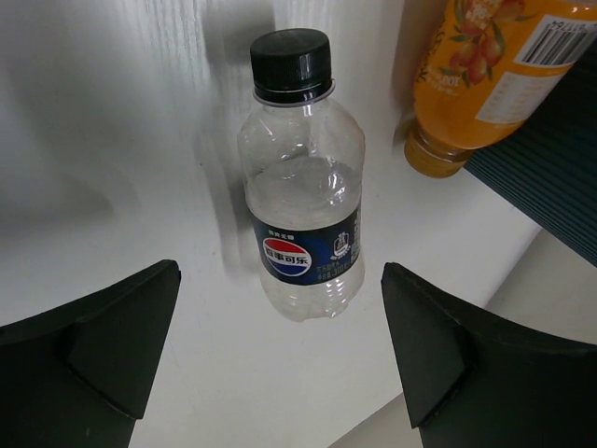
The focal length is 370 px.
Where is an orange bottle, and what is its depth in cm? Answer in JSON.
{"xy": [498, 55], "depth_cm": 15.2}
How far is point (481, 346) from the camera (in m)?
0.07
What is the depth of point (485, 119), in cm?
17.7
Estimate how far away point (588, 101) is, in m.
0.18
